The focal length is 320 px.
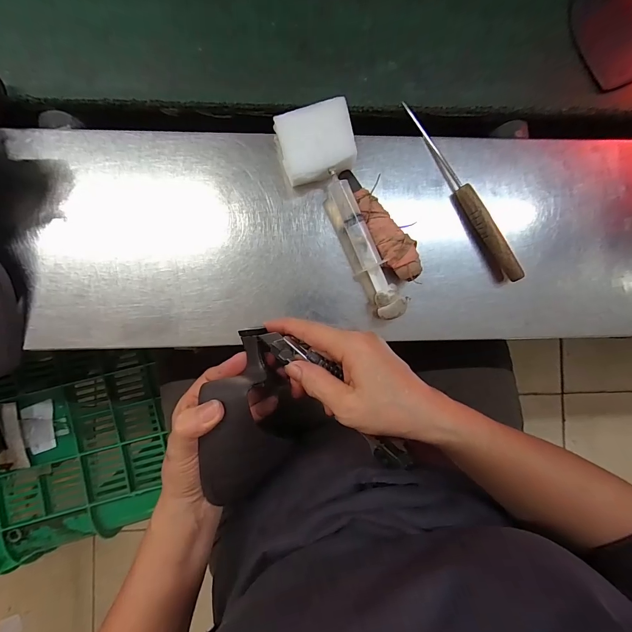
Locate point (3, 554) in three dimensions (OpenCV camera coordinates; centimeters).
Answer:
(-46.8, 35.7, 48.6)

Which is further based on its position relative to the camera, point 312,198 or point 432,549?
point 312,198

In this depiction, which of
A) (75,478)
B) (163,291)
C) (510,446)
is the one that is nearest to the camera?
(510,446)

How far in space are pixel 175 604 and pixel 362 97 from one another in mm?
489

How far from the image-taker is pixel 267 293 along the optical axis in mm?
301

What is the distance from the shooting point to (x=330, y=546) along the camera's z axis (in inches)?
9.29

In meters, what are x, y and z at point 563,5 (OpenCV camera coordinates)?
(0.261, -0.328, 0.343)

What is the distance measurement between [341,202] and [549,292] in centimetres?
22.5

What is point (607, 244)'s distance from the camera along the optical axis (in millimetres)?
324

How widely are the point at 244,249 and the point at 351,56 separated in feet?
0.751

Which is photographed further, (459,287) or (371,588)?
(459,287)

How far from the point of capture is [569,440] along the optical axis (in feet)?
3.990

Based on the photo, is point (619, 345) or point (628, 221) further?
point (619, 345)

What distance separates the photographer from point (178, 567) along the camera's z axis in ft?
0.866

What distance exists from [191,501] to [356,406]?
159 millimetres

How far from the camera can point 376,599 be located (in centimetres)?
17.6

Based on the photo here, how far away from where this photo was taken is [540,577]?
16.7 cm

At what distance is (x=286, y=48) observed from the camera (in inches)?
13.01

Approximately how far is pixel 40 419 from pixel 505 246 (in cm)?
67.6

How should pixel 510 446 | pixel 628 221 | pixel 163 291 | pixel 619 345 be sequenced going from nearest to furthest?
1. pixel 510 446
2. pixel 163 291
3. pixel 628 221
4. pixel 619 345

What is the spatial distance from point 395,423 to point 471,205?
211 mm

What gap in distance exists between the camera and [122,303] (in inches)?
11.40

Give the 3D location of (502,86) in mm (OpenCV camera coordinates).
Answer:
(197, -243, 343)
